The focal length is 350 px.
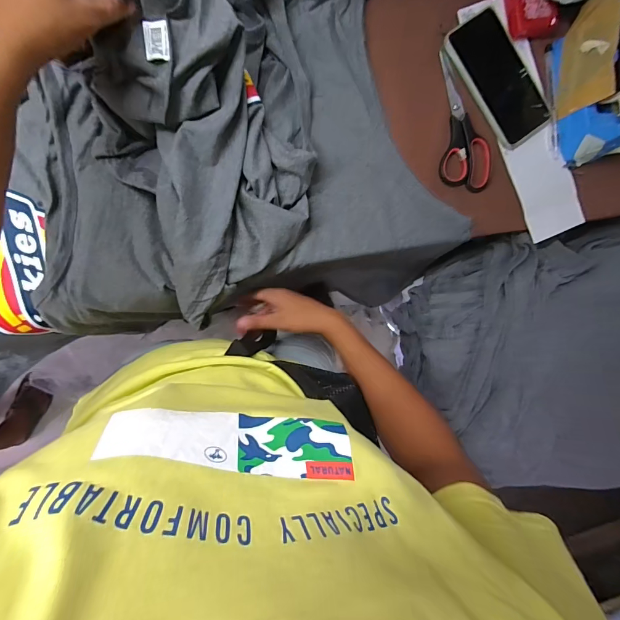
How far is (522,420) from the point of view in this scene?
55.4 centimetres

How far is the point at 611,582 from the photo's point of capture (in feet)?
5.112

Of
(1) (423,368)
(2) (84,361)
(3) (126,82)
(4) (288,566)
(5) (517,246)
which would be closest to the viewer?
(4) (288,566)

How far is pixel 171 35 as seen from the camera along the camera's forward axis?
1.016ft

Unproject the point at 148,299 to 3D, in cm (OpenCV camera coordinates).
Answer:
(-19.9, -1.5, 43.3)

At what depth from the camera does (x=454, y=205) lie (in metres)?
0.475

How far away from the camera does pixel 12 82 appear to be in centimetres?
24.2

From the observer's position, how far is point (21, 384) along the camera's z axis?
125.0 centimetres

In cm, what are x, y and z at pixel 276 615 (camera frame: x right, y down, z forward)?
(-1.3, 11.9, 14.6)

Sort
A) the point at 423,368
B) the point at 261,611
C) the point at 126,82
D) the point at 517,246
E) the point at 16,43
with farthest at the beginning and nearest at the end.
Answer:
the point at 423,368
the point at 517,246
the point at 126,82
the point at 16,43
the point at 261,611

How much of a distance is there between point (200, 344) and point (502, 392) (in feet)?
1.425

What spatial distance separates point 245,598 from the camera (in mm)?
149

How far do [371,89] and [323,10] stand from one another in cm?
10.7

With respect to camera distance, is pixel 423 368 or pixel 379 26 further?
pixel 423 368

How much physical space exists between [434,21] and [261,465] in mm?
537

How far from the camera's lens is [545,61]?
45.8cm

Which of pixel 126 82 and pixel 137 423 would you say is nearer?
pixel 137 423

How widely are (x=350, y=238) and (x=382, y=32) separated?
0.847 feet

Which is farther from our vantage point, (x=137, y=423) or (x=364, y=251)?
(x=364, y=251)

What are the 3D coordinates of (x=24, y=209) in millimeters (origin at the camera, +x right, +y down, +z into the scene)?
(-325, -115, 393)

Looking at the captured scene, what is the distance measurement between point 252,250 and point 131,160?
0.171 m

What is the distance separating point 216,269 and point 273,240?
7.4 centimetres

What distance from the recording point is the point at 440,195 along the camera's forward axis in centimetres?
46.8
